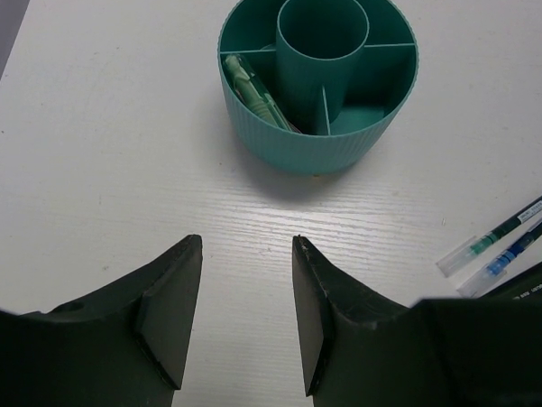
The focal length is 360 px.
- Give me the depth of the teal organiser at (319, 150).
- 0.253 m
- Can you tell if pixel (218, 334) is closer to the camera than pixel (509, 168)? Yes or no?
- yes
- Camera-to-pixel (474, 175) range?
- 0.334 m
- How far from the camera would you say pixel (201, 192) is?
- 0.323 m
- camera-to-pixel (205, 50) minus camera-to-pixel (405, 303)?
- 0.071 m
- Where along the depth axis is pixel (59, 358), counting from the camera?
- 0.051 m
